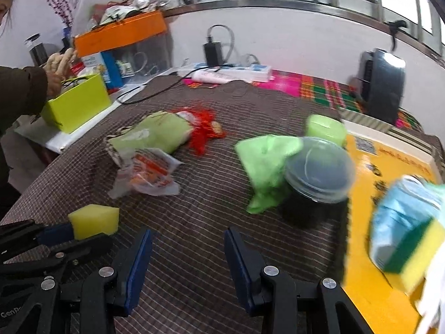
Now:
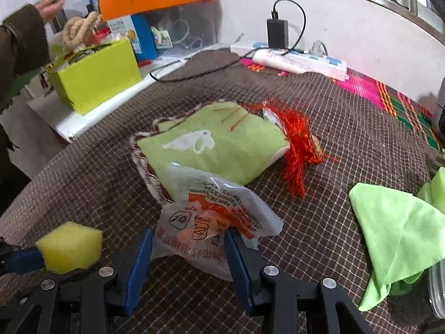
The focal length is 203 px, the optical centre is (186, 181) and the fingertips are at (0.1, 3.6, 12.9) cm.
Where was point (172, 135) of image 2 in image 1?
[128, 134]
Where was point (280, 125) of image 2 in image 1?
[192, 118]
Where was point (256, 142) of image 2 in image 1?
[170, 129]
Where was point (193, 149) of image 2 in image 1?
[137, 139]
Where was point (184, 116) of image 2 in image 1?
[136, 123]
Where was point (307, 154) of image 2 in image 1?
[209, 132]
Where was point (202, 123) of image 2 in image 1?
[144, 125]
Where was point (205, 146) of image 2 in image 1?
[143, 136]
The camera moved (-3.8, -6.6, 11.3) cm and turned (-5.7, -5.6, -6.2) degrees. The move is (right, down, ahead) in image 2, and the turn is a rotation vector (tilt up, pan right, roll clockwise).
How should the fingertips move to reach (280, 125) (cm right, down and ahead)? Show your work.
In image 1: (192, 118)
Lens distortion: too large to triangulate
Estimated depth ≈ 15.0 cm
Right of the camera ≈ 7.8 cm
Down from the camera ≈ -4.6 cm
From the fingertips = (right, down, depth) − fingertips = (7.8, -4.6, 15.0) − (0.1, 3.6, 12.9) = (7.7, -8.2, 2.1) cm
If I closed now, would that point be between the fingertips? no
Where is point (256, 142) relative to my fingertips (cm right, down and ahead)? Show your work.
In image 1: (170, 129)
Lens distortion: small
Without the rotation = (170, 129) rotated by (5.7, 5.6, 6.2) degrees = (197, 107)
Parallax in x = 197 − 256 = -59 px
Pixels from centre = 197 − 186 = 11 px
Depth = (focal length × move right − pixels from centre × move ahead) / parallax = (203 × (-3.8) − 11 × 11.3) / (-59) = (-771.4 − 124.3) / (-59) = -895.7 / (-59) = 15.2 cm
Right of the camera ≈ 5.6 cm
Down from the camera ≈ -3.1 cm
From the fingertips = (right, down, depth) − fingertips = (5.6, -3.1, 15.2) − (0.1, 3.6, 12.9) = (5.5, -6.7, 2.3) cm
If I closed now, would that point be between the fingertips? no
